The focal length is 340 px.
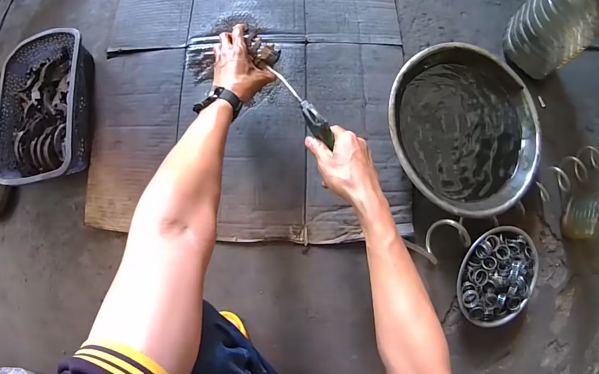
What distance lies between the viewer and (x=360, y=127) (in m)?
0.611

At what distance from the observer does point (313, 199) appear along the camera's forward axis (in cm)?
60.6

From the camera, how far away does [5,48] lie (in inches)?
24.45

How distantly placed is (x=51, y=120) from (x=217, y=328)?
0.653m

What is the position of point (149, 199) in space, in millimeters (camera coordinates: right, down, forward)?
(-131, 13, 274)

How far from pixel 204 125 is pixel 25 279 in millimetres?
654

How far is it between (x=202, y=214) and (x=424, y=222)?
442 mm

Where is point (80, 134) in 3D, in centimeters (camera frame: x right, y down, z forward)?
(-44.0, -9.6, 56.7)

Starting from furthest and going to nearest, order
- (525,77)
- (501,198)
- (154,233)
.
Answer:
(525,77), (501,198), (154,233)

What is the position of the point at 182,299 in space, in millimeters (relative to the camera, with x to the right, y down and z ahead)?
(-81, 82, 219)

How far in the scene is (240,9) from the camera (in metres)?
0.632

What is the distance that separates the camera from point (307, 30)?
629 mm

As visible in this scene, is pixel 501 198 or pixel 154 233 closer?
pixel 154 233

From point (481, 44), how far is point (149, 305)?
776mm

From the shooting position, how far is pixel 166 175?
0.970 ft

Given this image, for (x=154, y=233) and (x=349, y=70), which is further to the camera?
(x=349, y=70)

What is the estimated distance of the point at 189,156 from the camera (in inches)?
12.55

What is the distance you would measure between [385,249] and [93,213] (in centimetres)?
56.1

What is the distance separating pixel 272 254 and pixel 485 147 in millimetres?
449

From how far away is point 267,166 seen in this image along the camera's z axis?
0.607 m

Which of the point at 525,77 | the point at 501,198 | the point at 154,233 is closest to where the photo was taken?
the point at 154,233

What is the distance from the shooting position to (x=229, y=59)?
0.456m

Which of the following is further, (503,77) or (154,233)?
(503,77)
